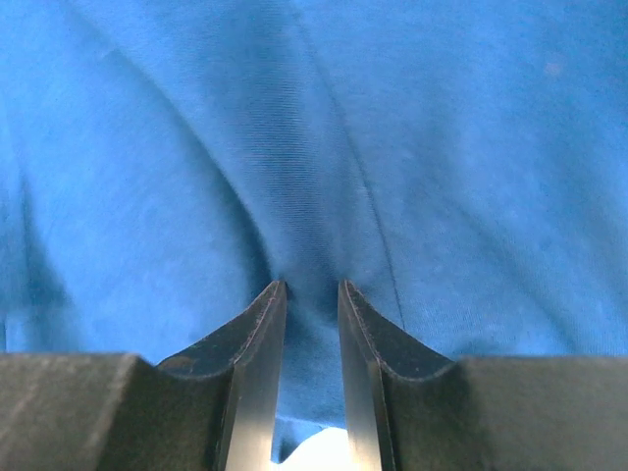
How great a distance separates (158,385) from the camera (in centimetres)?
3.9

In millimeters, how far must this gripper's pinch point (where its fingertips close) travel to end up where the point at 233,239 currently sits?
35

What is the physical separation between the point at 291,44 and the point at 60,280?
0.132 metres

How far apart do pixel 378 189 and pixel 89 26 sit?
0.105 m

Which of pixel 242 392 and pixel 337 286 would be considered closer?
pixel 242 392

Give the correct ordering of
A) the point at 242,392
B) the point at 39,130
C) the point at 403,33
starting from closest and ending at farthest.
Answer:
the point at 242,392 < the point at 403,33 < the point at 39,130

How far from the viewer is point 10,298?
165 mm

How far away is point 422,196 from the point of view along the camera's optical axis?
0.131m

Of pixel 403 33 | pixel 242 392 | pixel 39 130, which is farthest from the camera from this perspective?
pixel 39 130

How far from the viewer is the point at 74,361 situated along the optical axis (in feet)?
0.112

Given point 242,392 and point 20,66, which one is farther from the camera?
point 20,66

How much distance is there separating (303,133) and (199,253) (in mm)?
60

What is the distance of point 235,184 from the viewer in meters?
0.136

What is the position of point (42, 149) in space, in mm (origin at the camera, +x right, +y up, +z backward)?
(-98, 32, -137)

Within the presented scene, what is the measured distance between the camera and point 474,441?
3.2 cm

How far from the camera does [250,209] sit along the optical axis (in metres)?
0.138

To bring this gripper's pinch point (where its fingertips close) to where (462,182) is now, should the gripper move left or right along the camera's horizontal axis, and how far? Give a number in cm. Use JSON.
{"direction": "right", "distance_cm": 5.0}

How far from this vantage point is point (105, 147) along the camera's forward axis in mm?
136

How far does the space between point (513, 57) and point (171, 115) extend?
0.109 m

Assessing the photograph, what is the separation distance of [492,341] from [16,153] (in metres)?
0.190

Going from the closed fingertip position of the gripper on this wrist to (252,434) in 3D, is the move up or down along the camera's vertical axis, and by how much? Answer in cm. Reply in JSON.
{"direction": "down", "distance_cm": 1.9}

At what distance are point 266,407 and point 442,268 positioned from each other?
3.12 inches

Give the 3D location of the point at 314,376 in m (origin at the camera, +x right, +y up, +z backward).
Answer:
(0.000, -0.057, -0.159)

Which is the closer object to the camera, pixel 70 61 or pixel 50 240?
pixel 70 61

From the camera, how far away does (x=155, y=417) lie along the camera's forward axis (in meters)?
0.039

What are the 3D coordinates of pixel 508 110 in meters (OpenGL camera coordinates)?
(0.058, 0.038, -0.114)

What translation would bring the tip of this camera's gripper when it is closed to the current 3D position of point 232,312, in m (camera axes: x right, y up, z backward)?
(-0.031, -0.010, -0.005)
